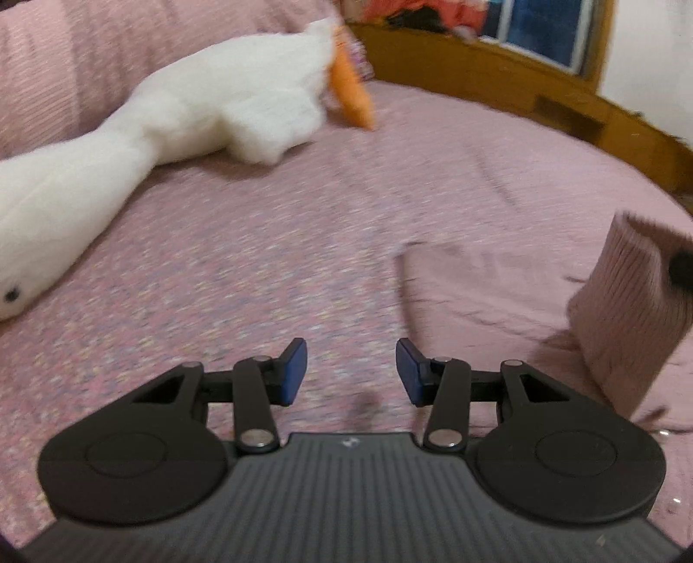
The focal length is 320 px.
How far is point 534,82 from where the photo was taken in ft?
5.635

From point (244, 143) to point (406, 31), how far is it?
206.8cm

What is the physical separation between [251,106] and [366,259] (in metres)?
0.265

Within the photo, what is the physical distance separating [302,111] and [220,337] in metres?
0.360

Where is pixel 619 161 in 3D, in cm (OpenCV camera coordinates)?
(134.3, -54.0, 114.2)

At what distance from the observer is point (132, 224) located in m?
0.272

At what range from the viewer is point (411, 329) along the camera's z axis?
0.716 ft

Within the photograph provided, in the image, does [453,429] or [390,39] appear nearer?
[453,429]

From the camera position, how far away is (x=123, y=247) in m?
0.241

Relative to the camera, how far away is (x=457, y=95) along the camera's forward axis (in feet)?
6.302

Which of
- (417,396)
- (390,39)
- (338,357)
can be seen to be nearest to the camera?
(417,396)

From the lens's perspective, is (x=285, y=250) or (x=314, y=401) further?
(x=285, y=250)

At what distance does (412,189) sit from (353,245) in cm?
15.9

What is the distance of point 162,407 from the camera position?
2.46 inches

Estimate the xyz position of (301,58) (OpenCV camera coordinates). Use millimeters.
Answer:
(-89, -362, 467)

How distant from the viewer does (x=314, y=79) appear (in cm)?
49.5

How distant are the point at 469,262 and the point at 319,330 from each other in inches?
5.92

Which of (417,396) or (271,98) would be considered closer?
(417,396)

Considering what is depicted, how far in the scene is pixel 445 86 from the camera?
1905 millimetres

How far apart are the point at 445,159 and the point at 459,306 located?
37.3 centimetres

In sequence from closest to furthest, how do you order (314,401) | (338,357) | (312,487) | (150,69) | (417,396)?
(312,487), (417,396), (314,401), (338,357), (150,69)

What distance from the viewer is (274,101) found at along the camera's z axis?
0.395 meters

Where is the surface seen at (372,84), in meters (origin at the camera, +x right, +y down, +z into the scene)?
(0.085, -0.787, 1.222)
